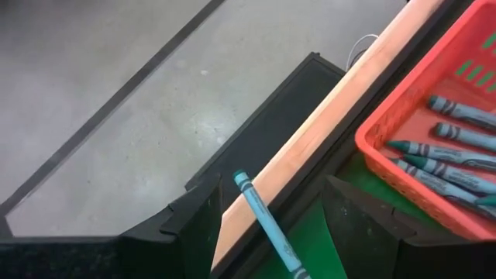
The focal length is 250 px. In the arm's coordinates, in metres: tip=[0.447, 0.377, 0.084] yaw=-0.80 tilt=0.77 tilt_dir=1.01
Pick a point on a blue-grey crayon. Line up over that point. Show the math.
Blue-grey crayon: at (276, 235)
Going straight down, the gripper lands at: (286, 205)
Gap right in the picture ≈ -0.007 m
Gap up in the picture ≈ -0.018 m
Picture right, in the arm's axes = (cos(yaw), sin(yaw)) = (cos(-0.80), sin(-0.80)) = (0.697, -0.717)
Picture up, in the arm's axes = (-sin(yaw), cos(yaw)) = (0.717, 0.697)
Move = gap right · picture right + gap up · picture up = -0.007 · (0.697, -0.717) + (-0.018) · (0.717, 0.697) = (-0.018, -0.008) m
New position = tip + move = (0.447, 0.377) + (-0.018, -0.008) = (0.429, 0.369) m
Distance to move = √((-0.018)² + (-0.008)²) = 0.01970 m
Already lined up (within 0.02 m)? 0.01970 < 0.02, so yes
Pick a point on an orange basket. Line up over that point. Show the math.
Orange basket: at (453, 74)
Going straight down, the gripper lands at: (286, 205)
Gap right in the picture ≈ 0.120 m
Gap up in the picture ≈ 0.085 m
Picture right, in the arm's axes = (cos(yaw), sin(yaw)) = (cos(-0.80), sin(-0.80)) = (0.697, -0.717)
Picture up, in the arm's axes = (-sin(yaw), cos(yaw)) = (0.717, 0.697)
Move = gap right · picture right + gap up · picture up = 0.120 · (0.697, -0.717) + 0.085 · (0.717, 0.697) = (0.145, -0.027) m
New position = tip + move = (0.447, 0.377) + (0.145, -0.027) = (0.592, 0.350) m
Distance to move = √(0.145² + (-0.027)²) = 0.147 m
Already lined up (within 0.02 m)? 0.147 ≥ 0.02, so no
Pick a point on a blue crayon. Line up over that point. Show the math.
Blue crayon: at (446, 131)
Going straight down, the gripper lands at: (286, 205)
Gap right in the picture ≈ 0.105 m
Gap up in the picture ≈ 0.044 m
Picture right, in the arm's axes = (cos(yaw), sin(yaw)) = (cos(-0.80), sin(-0.80)) = (0.697, -0.717)
Picture up, in the arm's axes = (-sin(yaw), cos(yaw)) = (0.717, 0.697)
Move = gap right · picture right + gap up · picture up = 0.105 · (0.697, -0.717) + 0.044 · (0.717, 0.697) = (0.105, -0.045) m
New position = tip + move = (0.447, 0.377) + (0.105, -0.045) = (0.552, 0.332) m
Distance to move = √(0.105² + (-0.045)²) = 0.114 m
Already lined up (within 0.02 m)? 0.114 ≥ 0.02, so no
